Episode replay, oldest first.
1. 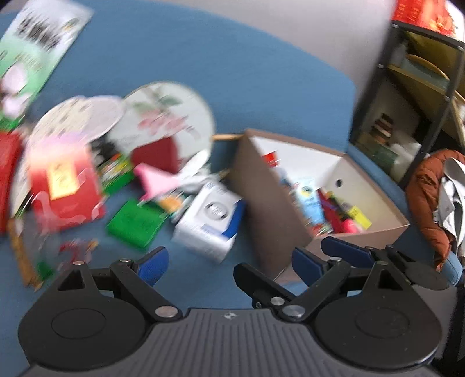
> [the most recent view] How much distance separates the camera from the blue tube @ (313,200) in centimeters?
The blue tube @ (313,200) sits about 34.2 centimeters away.
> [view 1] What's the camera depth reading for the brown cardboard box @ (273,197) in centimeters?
It's roughly 28.0 centimeters from the lens.
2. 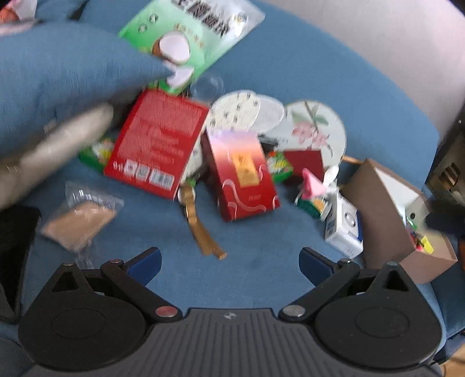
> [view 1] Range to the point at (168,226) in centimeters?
The depth is 29.1 centimeters.
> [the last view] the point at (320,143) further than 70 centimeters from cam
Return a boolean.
False
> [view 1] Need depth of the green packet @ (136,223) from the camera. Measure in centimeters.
25.4 centimeters.
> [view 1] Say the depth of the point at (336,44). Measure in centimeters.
Roughly 43.0 centimeters from the viewpoint.
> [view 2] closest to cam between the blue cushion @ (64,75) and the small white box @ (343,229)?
That's the blue cushion.
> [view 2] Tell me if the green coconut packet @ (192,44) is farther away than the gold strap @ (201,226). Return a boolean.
True
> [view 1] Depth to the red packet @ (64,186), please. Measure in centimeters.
It's 21.6 centimeters away.
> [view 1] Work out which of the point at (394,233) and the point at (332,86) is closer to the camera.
The point at (394,233) is the nearer one.
